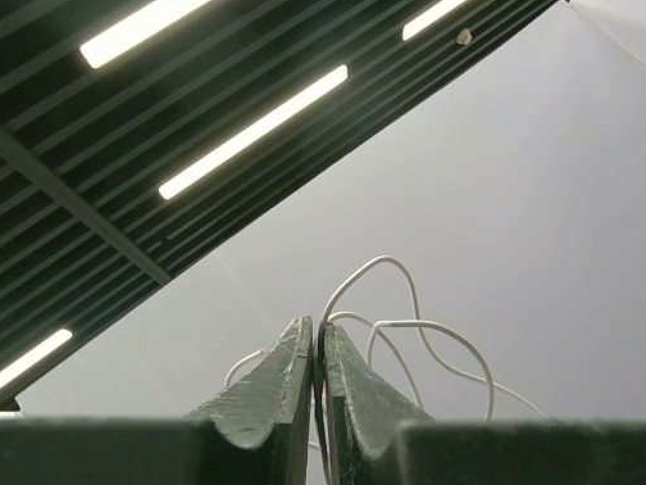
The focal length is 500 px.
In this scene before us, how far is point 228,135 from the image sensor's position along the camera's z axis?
2.548 metres

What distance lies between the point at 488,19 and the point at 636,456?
3733mm

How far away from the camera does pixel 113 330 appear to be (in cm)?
79.7

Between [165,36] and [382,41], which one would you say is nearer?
[165,36]

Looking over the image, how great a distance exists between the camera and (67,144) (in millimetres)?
1985

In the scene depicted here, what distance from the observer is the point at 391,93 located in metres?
3.227

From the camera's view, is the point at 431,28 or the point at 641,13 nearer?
the point at 641,13

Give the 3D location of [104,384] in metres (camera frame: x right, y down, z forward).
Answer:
(-0.340, 0.220, 0.765)

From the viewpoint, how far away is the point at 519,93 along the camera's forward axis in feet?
3.000

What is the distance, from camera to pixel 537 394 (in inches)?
28.50

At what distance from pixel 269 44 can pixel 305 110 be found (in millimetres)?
546

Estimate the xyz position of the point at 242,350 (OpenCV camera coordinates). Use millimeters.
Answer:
(-124, 168, 772)

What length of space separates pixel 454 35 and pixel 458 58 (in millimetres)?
253

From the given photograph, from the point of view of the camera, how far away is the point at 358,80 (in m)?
2.904

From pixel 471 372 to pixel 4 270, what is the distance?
2196 mm

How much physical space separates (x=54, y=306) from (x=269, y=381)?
2.926 metres

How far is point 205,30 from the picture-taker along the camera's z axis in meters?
2.001

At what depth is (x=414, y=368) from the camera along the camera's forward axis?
0.747 metres

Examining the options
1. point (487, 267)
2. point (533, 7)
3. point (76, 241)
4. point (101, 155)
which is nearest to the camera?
point (487, 267)

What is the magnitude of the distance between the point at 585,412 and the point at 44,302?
8.502 ft

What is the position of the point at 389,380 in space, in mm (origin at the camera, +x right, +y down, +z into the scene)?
(99, 207, 745)

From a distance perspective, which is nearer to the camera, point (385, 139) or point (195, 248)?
point (385, 139)

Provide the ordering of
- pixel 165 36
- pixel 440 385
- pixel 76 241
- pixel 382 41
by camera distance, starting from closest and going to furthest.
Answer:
pixel 440 385 < pixel 165 36 < pixel 76 241 < pixel 382 41
